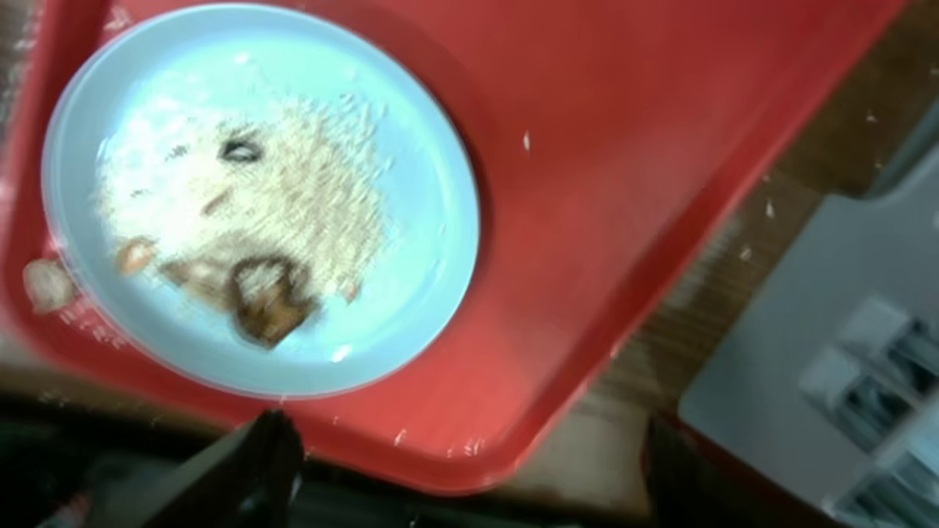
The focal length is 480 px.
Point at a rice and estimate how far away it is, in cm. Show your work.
Position in the image: (288, 204)
Edges: (97, 198), (380, 198)
Size in pixels = 380 - 97 = 283 px
Actual size ~ 12.7 cm
Depth = focal length * actual size / size in pixels = 480 * 12.7 / 283 = 21.5 cm
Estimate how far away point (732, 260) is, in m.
0.273
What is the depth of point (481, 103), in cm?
22.1
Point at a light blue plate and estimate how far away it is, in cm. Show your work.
Position in the image: (187, 57)
Edges: (109, 46), (417, 354)
Size in pixels = sqrt((417 - 109)**2 + (354 - 46)**2) = 436 px
Actual size ~ 18.5 cm
Depth = focal length * actual size / size in pixels = 480 * 18.5 / 436 = 20.4 cm
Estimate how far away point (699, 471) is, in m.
0.072
